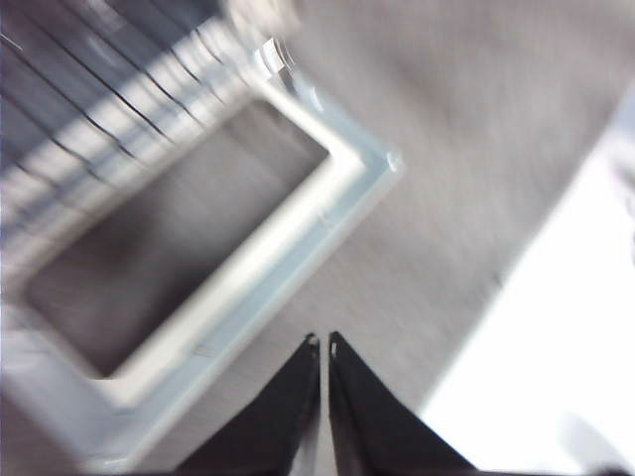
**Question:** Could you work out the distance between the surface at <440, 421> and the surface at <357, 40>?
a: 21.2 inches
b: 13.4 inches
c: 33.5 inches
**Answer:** b

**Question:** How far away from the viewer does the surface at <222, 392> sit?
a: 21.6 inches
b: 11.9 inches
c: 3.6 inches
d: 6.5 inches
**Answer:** b

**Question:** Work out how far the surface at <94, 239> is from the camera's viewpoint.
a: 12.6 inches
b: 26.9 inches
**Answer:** a

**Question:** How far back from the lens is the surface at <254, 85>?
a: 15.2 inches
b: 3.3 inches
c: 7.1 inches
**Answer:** a

